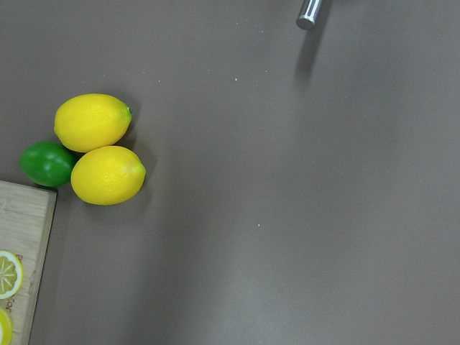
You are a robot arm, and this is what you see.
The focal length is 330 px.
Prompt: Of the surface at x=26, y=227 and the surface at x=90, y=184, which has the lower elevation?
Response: The surface at x=26, y=227 is lower.

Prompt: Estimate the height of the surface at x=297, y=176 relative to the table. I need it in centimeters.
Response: Its height is 0.0 cm.

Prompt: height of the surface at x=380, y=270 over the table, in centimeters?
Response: It's 0.0 cm up.

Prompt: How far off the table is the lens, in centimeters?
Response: It's 38.7 cm up.

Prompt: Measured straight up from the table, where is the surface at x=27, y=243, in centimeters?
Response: It's 1.6 cm up.

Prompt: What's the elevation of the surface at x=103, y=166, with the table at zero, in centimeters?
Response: It's 5.8 cm up.

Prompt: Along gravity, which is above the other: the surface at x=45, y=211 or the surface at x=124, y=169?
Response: The surface at x=124, y=169 is higher.

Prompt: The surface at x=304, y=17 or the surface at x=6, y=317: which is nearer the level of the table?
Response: It's the surface at x=6, y=317.

